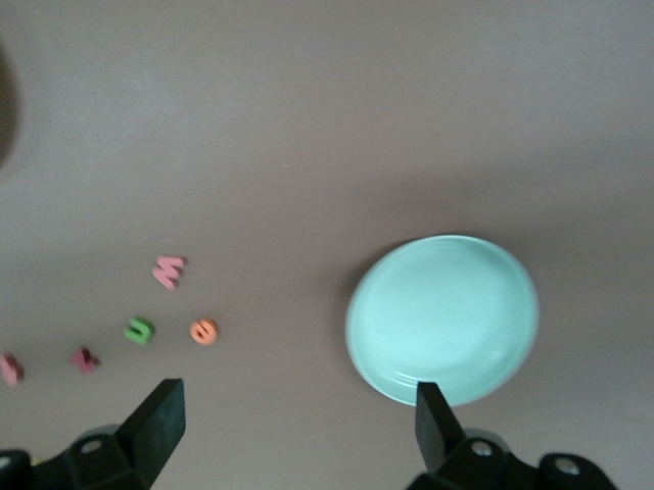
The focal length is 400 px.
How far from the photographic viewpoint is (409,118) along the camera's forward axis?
0.381m

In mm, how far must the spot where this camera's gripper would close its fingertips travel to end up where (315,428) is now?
348

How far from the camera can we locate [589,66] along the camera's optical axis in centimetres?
37.2

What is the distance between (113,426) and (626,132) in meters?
0.646

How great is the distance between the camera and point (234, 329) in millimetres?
435

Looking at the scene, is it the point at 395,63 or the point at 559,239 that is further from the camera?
the point at 559,239

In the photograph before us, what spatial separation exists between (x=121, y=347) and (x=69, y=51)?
0.302 m

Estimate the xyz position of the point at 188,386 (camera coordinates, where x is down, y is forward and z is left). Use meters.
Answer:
(0.161, 0.453, 0.162)

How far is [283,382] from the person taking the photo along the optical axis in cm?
45.5

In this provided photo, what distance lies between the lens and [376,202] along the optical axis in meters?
0.402

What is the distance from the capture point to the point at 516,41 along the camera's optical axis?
36.5 centimetres

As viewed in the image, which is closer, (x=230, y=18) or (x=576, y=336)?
(x=230, y=18)

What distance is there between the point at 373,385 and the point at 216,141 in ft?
0.993

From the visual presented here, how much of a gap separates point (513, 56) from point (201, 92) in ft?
0.967

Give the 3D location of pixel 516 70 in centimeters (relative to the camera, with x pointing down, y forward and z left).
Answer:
(-16.7, 37.2, -17.7)

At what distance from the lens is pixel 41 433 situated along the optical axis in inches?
18.29

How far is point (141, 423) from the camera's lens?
117 millimetres

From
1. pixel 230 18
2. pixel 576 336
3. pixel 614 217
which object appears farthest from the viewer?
pixel 576 336

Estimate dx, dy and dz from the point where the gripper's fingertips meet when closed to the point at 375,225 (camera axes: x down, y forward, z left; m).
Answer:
(-0.082, 0.244, -0.058)

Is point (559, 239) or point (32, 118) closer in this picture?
point (32, 118)

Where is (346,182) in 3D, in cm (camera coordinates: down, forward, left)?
(-6.4, 39.5, -1.7)

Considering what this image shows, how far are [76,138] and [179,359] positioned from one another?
0.253 meters

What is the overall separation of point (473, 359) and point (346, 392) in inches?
5.89

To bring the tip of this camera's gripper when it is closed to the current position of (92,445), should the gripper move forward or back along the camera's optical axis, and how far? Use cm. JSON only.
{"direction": "back", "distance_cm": 6.0}

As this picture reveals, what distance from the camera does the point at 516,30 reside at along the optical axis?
1.188 feet

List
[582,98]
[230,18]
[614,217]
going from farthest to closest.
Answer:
[614,217]
[582,98]
[230,18]

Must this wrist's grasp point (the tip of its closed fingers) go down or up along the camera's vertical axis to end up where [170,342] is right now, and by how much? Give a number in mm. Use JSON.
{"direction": "down", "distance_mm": 47}
